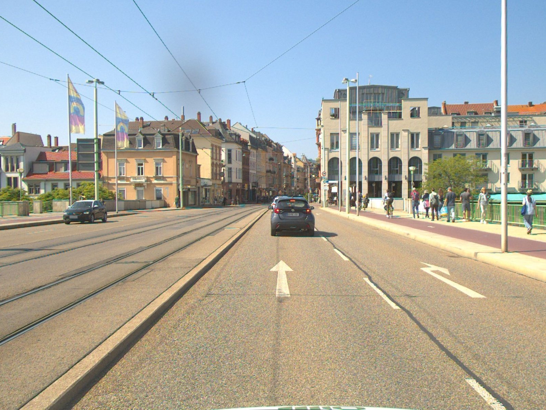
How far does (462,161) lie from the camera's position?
67295 millimetres

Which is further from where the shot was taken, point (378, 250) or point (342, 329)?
point (378, 250)

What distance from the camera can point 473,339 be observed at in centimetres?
599

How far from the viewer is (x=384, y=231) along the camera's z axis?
81.5 feet

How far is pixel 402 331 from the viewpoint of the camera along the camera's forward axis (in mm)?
6410

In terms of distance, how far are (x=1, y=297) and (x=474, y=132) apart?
77850mm

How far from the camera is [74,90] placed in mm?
40796

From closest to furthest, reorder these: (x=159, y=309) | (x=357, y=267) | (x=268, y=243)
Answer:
1. (x=159, y=309)
2. (x=357, y=267)
3. (x=268, y=243)

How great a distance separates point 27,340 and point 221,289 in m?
3.87

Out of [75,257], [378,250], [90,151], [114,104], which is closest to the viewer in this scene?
[75,257]

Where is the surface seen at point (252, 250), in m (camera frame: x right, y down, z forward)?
(-0.60, 1.25, 15.78)

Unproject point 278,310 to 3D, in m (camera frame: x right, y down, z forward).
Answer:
(0.07, 1.37, 7.54)

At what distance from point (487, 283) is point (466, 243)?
6.11 meters

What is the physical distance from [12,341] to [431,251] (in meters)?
12.4

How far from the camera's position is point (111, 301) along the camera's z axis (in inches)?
298

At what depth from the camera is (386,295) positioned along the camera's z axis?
863 cm

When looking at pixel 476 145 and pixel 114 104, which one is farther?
pixel 476 145

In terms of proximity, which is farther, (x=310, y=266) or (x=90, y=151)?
(x=90, y=151)

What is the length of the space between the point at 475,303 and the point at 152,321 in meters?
4.60

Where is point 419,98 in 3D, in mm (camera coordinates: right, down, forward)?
(20848, -14353, 77515)

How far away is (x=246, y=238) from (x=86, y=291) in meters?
11.9

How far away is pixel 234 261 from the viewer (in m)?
13.1

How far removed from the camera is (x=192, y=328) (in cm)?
649
